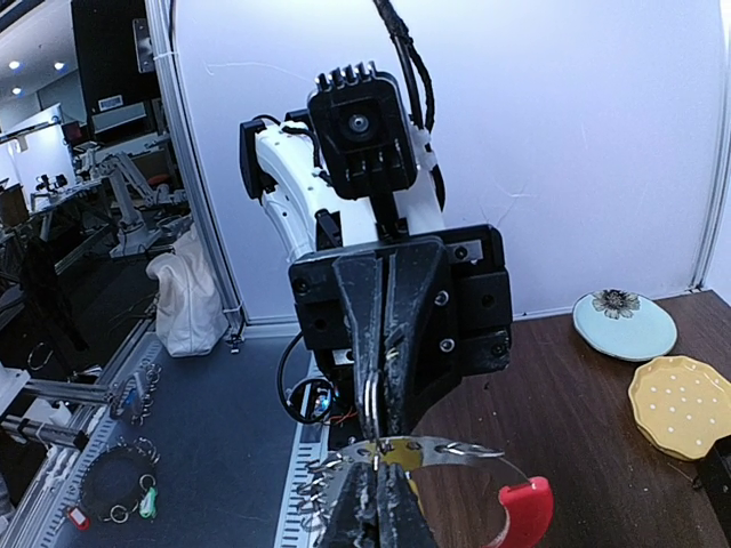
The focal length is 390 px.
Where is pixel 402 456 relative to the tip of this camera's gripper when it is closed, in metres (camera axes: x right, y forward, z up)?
(0.007, 0.006, 0.004)

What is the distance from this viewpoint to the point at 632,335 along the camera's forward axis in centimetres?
55.4

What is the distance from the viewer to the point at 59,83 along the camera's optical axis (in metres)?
3.189

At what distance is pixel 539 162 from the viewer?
0.595 m

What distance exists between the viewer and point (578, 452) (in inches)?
15.96

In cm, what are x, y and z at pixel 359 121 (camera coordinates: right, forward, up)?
(-0.4, 13.9, 5.6)

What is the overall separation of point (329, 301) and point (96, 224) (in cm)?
439.9

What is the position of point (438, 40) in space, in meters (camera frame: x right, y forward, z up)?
(0.101, 0.507, 0.346)

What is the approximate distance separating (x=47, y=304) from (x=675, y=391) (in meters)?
2.468

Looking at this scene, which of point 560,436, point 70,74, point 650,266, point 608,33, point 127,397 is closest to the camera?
point 560,436

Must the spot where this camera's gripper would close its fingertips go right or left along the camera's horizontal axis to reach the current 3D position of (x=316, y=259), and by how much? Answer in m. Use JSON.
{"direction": "left", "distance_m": 0.025}

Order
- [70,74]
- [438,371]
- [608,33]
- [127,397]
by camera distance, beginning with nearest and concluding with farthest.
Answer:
[438,371], [608,33], [127,397], [70,74]

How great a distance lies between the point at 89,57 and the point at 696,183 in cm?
117.7

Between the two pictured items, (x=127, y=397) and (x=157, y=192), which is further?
(x=157, y=192)

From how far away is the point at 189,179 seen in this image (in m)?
0.598

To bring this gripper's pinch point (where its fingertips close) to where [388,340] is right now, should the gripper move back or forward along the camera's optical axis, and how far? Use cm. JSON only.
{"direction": "forward", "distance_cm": 2.5}

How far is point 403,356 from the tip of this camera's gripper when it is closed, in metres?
0.036

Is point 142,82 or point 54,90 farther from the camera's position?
point 54,90

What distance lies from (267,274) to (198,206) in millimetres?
179

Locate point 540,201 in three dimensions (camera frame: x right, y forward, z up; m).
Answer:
(0.297, 0.626, 0.121)

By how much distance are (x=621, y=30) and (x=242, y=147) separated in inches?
24.95

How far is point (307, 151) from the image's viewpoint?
39.3 cm

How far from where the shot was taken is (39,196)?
2.529m

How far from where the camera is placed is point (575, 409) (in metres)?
0.466

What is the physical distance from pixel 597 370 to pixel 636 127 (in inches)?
16.98

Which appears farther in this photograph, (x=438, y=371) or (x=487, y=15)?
(x=487, y=15)

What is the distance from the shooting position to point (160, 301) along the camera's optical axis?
65.4 cm
